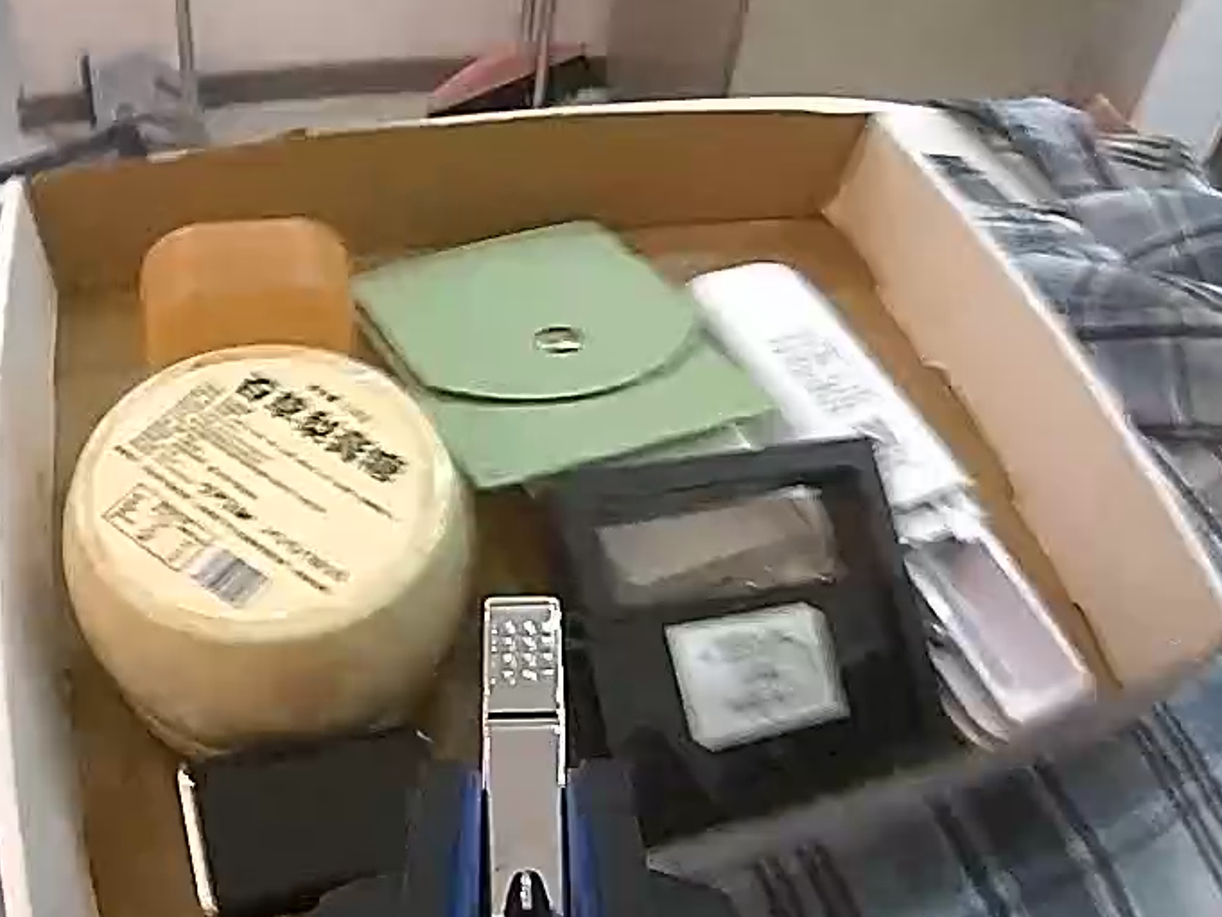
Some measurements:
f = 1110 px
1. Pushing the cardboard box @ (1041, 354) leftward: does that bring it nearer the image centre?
yes
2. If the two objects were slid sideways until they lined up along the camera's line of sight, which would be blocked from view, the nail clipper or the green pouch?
the green pouch
